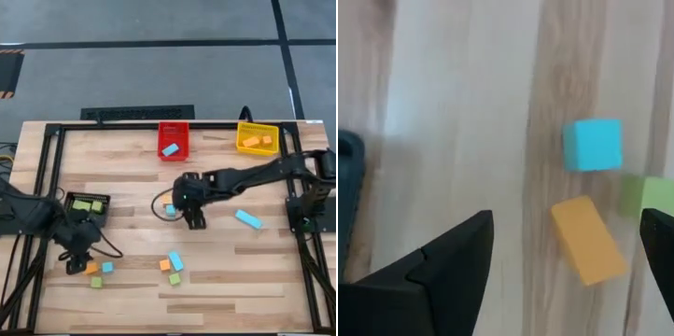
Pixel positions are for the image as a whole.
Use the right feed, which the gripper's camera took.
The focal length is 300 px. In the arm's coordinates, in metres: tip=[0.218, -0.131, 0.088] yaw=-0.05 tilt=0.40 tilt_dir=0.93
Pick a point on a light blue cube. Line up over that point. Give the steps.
Light blue cube: at (593, 145)
Spot straight below the gripper: (522, 196)
Error right in the picture: about 0.037 m
Error up in the picture: about 0.033 m
Picture right, in the arm's axes = (cos(yaw), sin(yaw)) = (cos(-0.05), sin(-0.05)) = (0.999, -0.050)
Picture up, in the arm's axes = (-sin(yaw), cos(yaw)) = (0.050, 0.999)
Move = error right * picture right + error up * picture up = 0.037 * (0.999, -0.050) + 0.033 * (0.050, 0.999) = (0.039, 0.031) m
Target = tip + move = (0.218, -0.131) + (0.039, 0.031) = (0.257, -0.100) m
Length of the move = sqrt(0.039^2 + 0.031^2) = 0.050 m
Lined up already (within 0.02 m)? 0.050 >= 0.02, so no
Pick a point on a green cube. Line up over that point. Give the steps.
Green cube: at (652, 195)
Spot straight below the gripper: (522, 196)
Error right in the picture: about 0.078 m
Error up in the picture: about 0.002 m
Picture right, in the arm's axes = (cos(yaw), sin(yaw)) = (cos(-0.05), sin(-0.05)) = (0.999, -0.050)
Picture up, in the arm's axes = (-sin(yaw), cos(yaw)) = (0.050, 0.999)
Move = error right * picture right + error up * picture up = 0.078 * (0.999, -0.050) + 0.002 * (0.050, 0.999) = (0.078, -0.002) m
Target = tip + move = (0.218, -0.131) + (0.078, -0.002) = (0.296, -0.133) m
Length of the move = sqrt(0.078^2 + (-0.002)^2) = 0.078 m
Lined up already (within 0.02 m)? 0.078 >= 0.02, so no
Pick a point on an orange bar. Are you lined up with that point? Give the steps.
Orange bar: at (588, 240)
Spot straight below the gripper: (522, 196)
Error right in the picture: about 0.037 m
Error up in the picture: about -0.026 m
Picture right, in the arm's axes = (cos(yaw), sin(yaw)) = (cos(-0.05), sin(-0.05)) = (0.999, -0.050)
Picture up, in the arm's axes = (-sin(yaw), cos(yaw)) = (0.050, 0.999)
Move = error right * picture right + error up * picture up = 0.037 * (0.999, -0.050) + (-0.026) * (0.050, 0.999) = (0.036, -0.028) m
Target = tip + move = (0.218, -0.131) + (0.036, -0.028) = (0.254, -0.159) m
Length of the move = sqrt(0.036^2 + (-0.028)^2) = 0.046 m
Lined up (within 0.02 m)? 0.046 >= 0.02, so no
